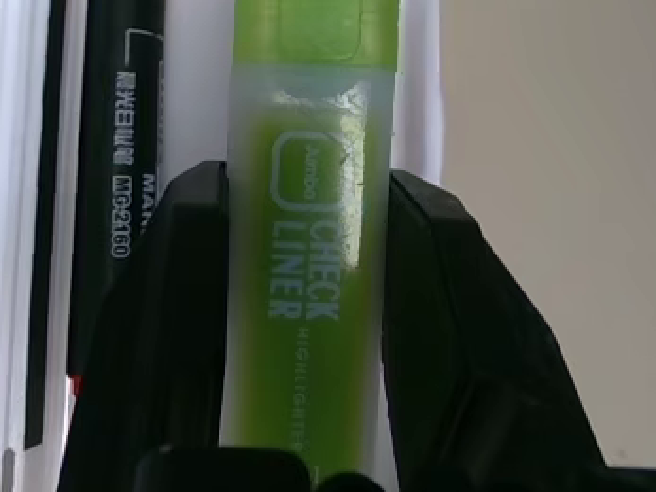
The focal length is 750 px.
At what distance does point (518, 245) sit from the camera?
0.528 feet

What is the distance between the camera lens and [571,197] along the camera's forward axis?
16.1cm

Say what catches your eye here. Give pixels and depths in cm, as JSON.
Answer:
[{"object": "red marker", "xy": [127, 31], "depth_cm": 15.2}, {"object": "light-green highlighter", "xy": [310, 87], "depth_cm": 10.4}]

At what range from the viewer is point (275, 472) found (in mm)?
64

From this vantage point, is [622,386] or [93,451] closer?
[93,451]

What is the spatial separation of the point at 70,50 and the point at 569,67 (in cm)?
10.8

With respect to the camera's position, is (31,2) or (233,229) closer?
(233,229)

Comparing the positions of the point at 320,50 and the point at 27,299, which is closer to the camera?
the point at 320,50

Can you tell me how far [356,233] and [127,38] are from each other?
76 millimetres

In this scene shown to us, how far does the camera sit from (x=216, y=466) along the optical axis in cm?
6.3

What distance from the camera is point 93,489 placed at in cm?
6.7

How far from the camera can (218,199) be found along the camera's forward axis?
10.1 centimetres

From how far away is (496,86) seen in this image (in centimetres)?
16.3

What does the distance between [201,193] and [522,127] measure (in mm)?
86

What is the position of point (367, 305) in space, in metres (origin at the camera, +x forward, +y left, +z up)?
(0.110, -0.005, -0.008)

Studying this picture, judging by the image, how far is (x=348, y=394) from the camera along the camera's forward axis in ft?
0.36

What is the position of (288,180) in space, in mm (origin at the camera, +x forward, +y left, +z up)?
(105, 6, 9)
